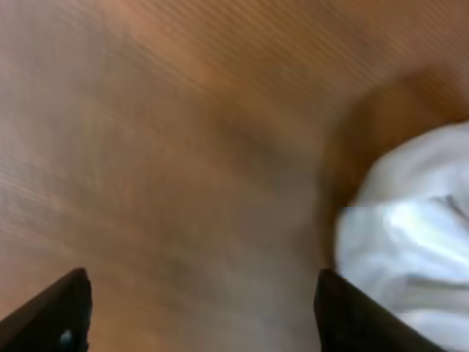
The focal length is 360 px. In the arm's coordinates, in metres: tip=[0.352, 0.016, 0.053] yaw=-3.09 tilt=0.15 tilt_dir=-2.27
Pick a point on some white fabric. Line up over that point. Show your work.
White fabric: pixel (447, 241)
Where the gripper would land: (188, 184)
Error right in the image ~ 0.117 m
Error up in the image ~ -0.026 m
Image right, in the arm's axes = (cos(yaw), sin(yaw)) = (cos(-3.09), sin(-3.09)) = (-0.999, -0.052)
Image up, in the arm's axes = (-sin(yaw), cos(yaw)) = (0.052, -0.999)
Move = error right * image right + error up * image up = 0.117 * (-0.999, -0.052) + (-0.026) * (0.052, -0.999) = (-0.118, 0.020) m
New position = tip + move = (0.352, 0.016) + (-0.118, 0.020) = (0.234, 0.036) m
Distance to move = sqrt((-0.118)**2 + 0.020**2) = 0.120 m
Lined up to begin with (within 0.02 m)? 0.120 >= 0.02, so no
